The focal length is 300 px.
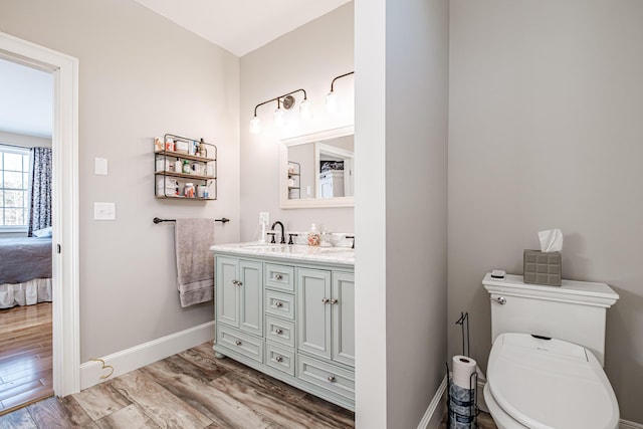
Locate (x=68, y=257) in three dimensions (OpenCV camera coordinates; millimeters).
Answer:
(-1569, 268, 1874)

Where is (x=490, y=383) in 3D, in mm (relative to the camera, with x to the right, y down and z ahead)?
(633, 631, 1128)

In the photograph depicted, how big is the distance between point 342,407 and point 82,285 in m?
1.80

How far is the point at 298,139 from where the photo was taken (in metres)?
2.51

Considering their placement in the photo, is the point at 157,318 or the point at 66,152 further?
the point at 157,318

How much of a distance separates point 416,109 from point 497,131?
2.16 ft

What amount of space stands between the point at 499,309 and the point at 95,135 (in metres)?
2.64

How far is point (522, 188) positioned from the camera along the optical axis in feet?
5.36

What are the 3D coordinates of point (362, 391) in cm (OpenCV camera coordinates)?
(16, 69, 117)

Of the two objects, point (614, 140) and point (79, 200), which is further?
point (79, 200)

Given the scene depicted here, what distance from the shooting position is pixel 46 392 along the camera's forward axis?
190 centimetres

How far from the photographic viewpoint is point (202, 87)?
2656 mm

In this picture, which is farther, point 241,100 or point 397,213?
point 241,100

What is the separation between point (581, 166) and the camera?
58.6 inches

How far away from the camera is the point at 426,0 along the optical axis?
4.81 ft

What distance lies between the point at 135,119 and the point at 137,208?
657 millimetres

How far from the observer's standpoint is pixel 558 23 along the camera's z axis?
1.54m

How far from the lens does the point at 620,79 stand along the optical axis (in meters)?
1.40

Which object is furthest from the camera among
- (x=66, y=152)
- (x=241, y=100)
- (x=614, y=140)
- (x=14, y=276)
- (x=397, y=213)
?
(x=14, y=276)

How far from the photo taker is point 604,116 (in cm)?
143

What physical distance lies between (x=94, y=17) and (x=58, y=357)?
2.20 m

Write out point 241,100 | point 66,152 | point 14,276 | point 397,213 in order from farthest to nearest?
point 14,276 → point 241,100 → point 66,152 → point 397,213

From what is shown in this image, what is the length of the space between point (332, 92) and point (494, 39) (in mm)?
1025
